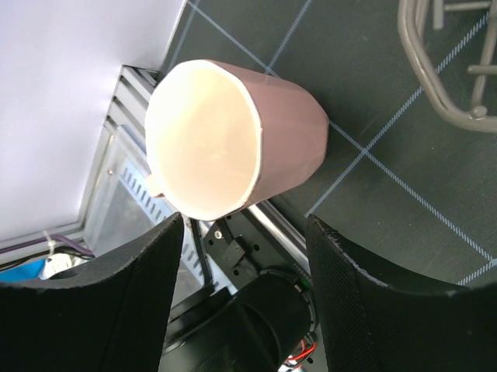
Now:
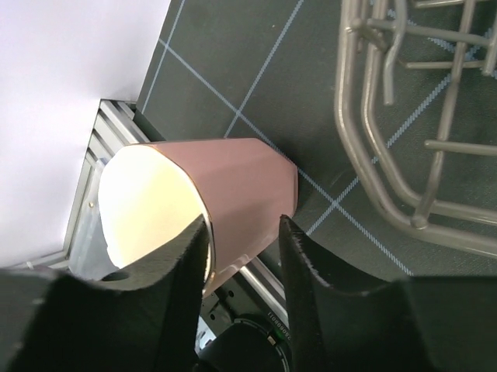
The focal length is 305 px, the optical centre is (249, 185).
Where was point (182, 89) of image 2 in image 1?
[210, 49]
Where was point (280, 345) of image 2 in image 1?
[306, 292]
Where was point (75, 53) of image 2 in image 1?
[102, 14]
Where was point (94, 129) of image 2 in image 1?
[115, 97]
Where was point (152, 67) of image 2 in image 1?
[178, 29]
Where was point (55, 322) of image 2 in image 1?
on the gripper
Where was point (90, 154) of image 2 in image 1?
[109, 122]
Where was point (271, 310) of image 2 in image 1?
[296, 262]
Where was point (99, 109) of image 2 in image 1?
[121, 76]
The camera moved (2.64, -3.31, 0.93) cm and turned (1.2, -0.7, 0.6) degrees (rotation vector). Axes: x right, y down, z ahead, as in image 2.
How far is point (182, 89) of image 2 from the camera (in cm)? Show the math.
Same point in image 1: (210, 49)
Lens distortion: small
Corrected for the turn = (210, 49) rotated by (-1.2, 0.7, -0.6) degrees = (213, 57)
Disparity in y = 57 − 89 = -32 px
Pixels from centre = 57 − 185 = -128 px
Depth = (focal length × move down − pixels from centre × move ahead) ÷ disparity = (305 × (-3.31) − (-128) × 0.93) ÷ (-32) = (-1009.55 − (-119.04)) ÷ (-32) = -890.51 ÷ (-32) = 27.8 cm
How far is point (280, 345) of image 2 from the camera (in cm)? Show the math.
Same point in image 1: (306, 292)
Lens distortion: small
Corrected for the turn = (306, 292) rotated by (-1.2, 0.7, -0.6) degrees = (311, 299)
Disparity in y = 299 − 345 = -46 px
Pixels from centre = 299 − 185 = 114 px
Depth = (focal length × move down − pixels from centre × move ahead) ÷ disparity = (305 × (-3.31) − 114 × 0.93) ÷ (-46) = (-1009.55 − 106.02) ÷ (-46) = -1115.57 ÷ (-46) = 24.3 cm
